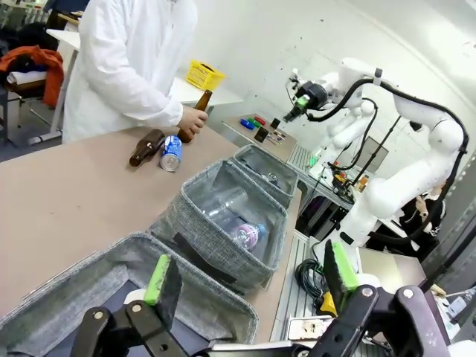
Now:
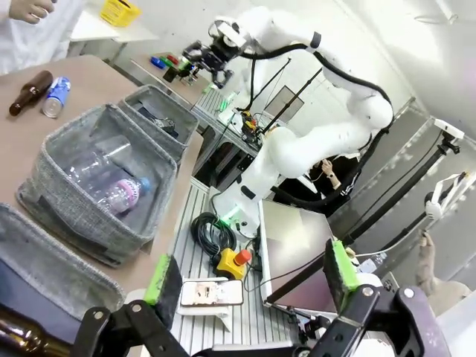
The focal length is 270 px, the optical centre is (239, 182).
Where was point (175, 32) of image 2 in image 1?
[257, 93]
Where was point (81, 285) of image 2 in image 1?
[211, 309]
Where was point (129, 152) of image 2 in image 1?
[244, 202]
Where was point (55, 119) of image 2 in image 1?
[173, 172]
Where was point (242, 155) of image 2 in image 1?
[333, 208]
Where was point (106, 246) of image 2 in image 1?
[235, 277]
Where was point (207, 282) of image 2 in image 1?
[312, 320]
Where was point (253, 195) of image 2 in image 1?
[352, 240]
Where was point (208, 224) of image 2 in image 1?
[310, 270]
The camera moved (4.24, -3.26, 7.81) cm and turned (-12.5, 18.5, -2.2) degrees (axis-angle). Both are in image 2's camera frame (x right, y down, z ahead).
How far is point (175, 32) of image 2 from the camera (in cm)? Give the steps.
Same point in image 1: (257, 93)
Lens distortion: too large to triangulate
Depth by eye ≈ 273.9 cm
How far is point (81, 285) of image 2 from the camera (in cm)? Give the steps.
Same point in image 1: (211, 309)
Lens distortion: too large to triangulate
Depth by eye ≈ 30.5 cm
